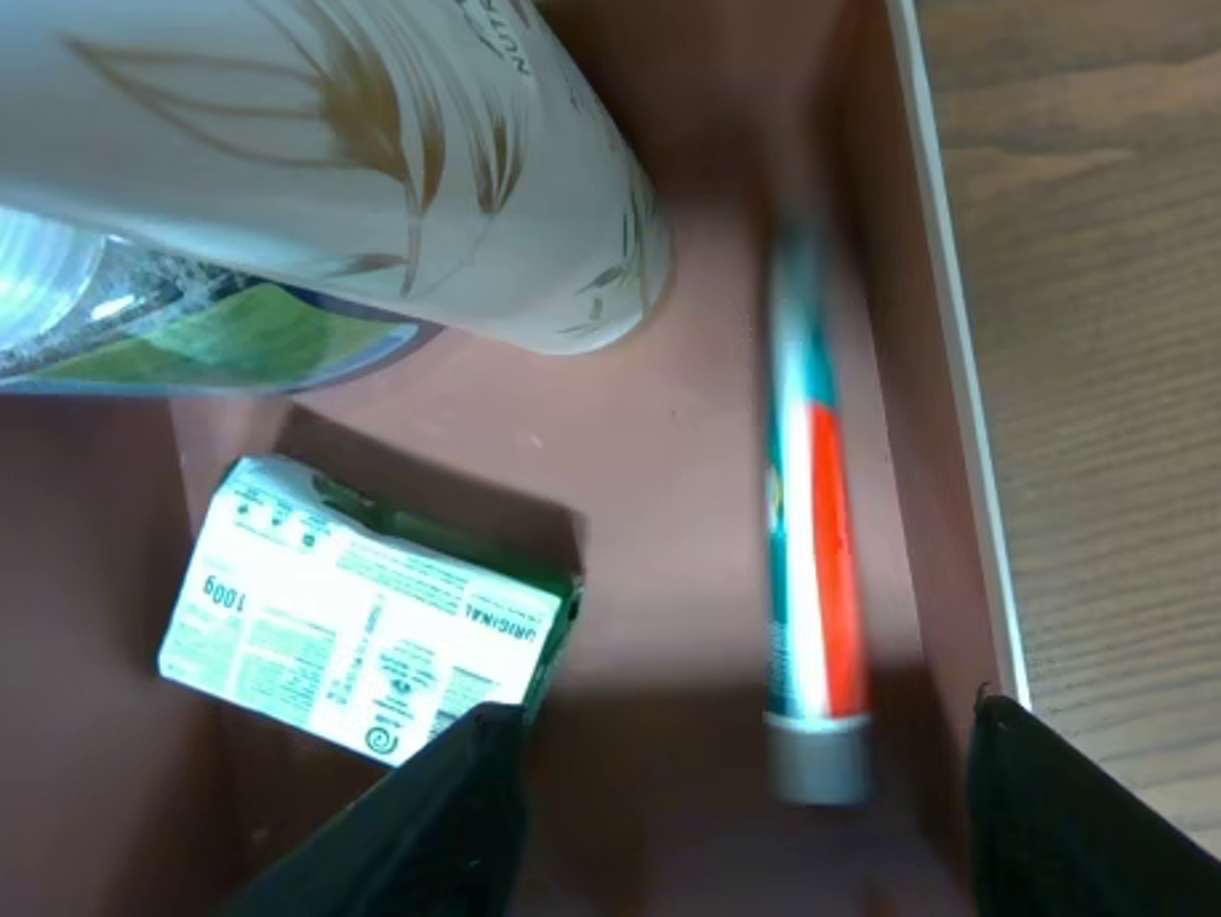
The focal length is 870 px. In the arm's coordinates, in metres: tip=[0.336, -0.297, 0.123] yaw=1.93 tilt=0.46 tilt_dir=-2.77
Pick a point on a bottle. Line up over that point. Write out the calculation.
Bottle: pixel (30, 305)
Where the gripper would land: (726, 574)
Offset right in the picture ≈ -0.094 m
Offset up in the picture ≈ 0.051 m
Picture right, in the arm's axes = (cos(yaw), sin(yaw)) = (cos(1.93), sin(1.93)) = (-0.352, 0.936)
Picture up, in the arm's axes = (-sin(yaw), cos(yaw)) = (-0.936, -0.352)
Move = offset right × picture right + offset up × picture up = -0.094 × (-0.352, 0.936) + 0.051 × (-0.936, -0.352) = (-0.015, -0.106) m
Target = tip + move = (0.336, -0.297) + (-0.015, -0.106) = (0.321, -0.403) m
Length of the move = √((-0.015)² + (-0.106)²) = 0.107 m
Lined up already (within 0.02 m)? 0.107 ≥ 0.02, so no
